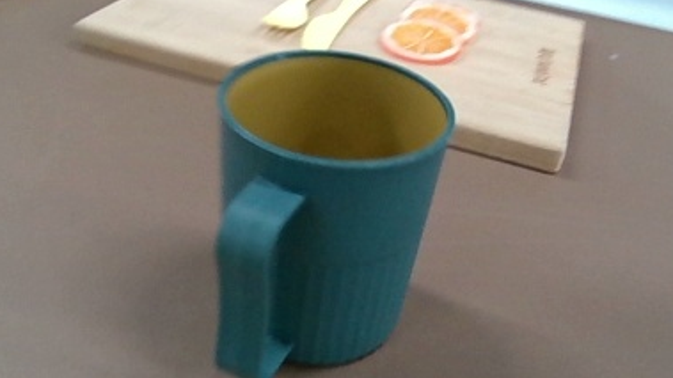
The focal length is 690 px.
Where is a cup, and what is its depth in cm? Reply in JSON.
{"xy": [331, 212], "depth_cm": 21.8}
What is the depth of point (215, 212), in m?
0.342
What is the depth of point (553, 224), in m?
0.365
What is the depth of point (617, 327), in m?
0.307
